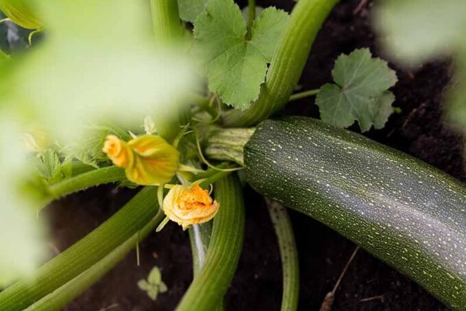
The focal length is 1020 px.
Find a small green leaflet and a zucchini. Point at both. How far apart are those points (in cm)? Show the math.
Small green leaflet: pixel (358, 91), depth ≈ 71.7 cm
Zucchini: pixel (434, 235), depth ≈ 62.8 cm
Gap across the image ≈ 10.7 cm
Depth gap = 71.7 - 62.8 = 8.9 cm
Total distance = √(gap across the image² + depth gap²) = √(10.7² + 8.9²) = 13.9 cm
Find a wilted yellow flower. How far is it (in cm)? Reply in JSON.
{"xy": [143, 158], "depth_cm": 56.9}
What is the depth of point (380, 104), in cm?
72.2
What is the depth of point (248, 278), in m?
0.766
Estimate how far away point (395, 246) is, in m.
0.642
